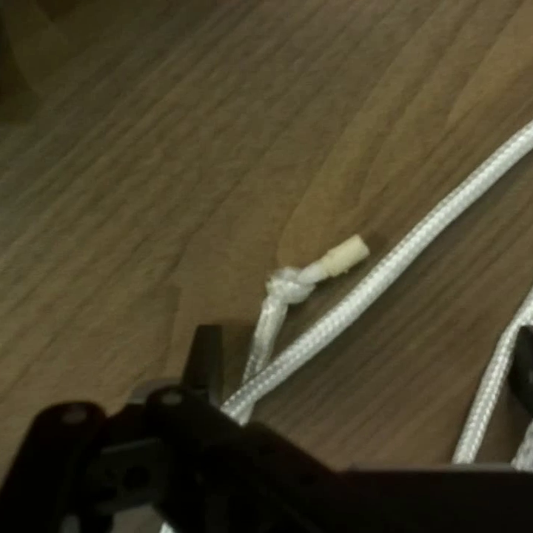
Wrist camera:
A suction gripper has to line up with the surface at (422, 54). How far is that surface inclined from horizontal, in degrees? 0
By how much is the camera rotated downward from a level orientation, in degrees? 81
